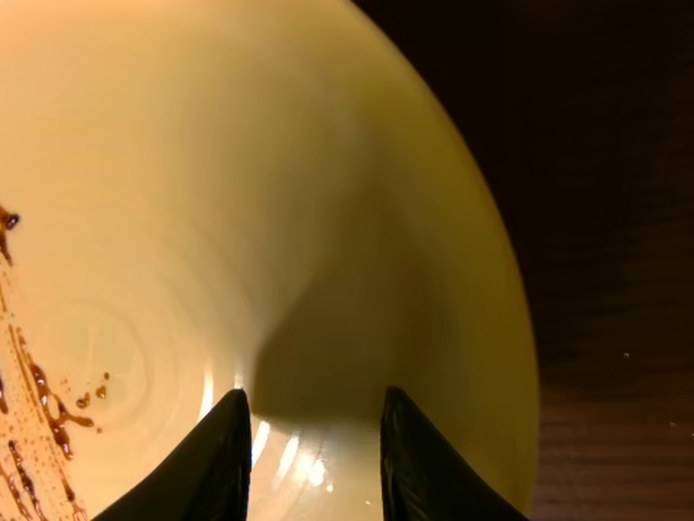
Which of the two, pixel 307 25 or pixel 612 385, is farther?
pixel 612 385

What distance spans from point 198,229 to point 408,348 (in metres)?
0.053

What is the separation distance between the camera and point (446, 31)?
0.330ft

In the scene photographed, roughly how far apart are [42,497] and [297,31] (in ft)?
0.440

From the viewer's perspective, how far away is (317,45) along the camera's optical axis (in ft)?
0.299

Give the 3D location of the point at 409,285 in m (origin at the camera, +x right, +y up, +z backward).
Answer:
(0.013, -0.005, -0.101)

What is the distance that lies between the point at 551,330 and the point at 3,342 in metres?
0.135

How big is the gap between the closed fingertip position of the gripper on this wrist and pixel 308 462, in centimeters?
1.4

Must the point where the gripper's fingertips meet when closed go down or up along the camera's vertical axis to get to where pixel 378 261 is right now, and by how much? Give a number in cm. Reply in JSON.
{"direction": "up", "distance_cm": 3.4}

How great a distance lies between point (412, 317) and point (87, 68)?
0.288 feet

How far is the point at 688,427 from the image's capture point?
0.110 meters

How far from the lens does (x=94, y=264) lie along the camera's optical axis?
0.355 ft

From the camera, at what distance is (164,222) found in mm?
103

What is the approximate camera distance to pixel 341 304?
0.102 meters

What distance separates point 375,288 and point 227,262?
3.3 cm

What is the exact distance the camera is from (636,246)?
0.104 m

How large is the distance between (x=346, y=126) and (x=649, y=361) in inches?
3.32

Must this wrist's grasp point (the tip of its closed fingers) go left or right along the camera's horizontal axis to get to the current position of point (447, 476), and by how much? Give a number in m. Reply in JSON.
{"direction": "right", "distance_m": 0.021}

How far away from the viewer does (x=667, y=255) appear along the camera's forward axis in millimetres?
104

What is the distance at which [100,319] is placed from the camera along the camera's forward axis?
0.111 metres

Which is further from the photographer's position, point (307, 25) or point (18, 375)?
point (18, 375)

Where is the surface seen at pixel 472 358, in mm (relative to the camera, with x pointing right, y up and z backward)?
(27, -21, -103)

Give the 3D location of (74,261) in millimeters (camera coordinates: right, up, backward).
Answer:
(-66, 0, -109)

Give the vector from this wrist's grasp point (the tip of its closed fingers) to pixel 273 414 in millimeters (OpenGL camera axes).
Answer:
(-9, 0, -10)
